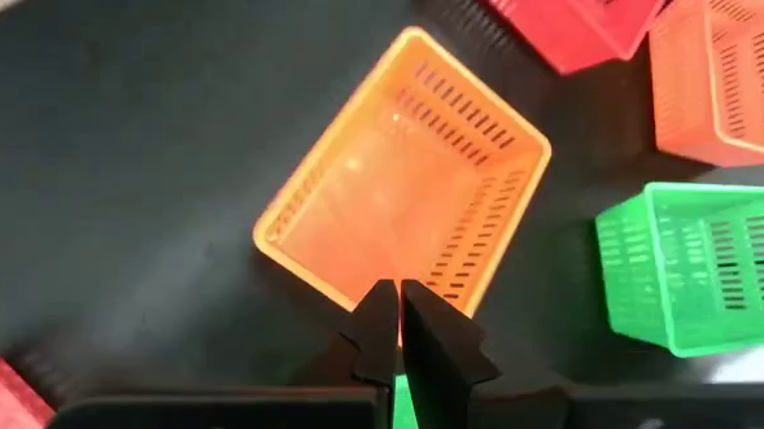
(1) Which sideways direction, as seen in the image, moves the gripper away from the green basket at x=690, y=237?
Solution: left
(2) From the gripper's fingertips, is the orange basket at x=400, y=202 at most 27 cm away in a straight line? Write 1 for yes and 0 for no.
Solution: 1
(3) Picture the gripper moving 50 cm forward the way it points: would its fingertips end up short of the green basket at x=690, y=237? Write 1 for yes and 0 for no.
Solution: 0
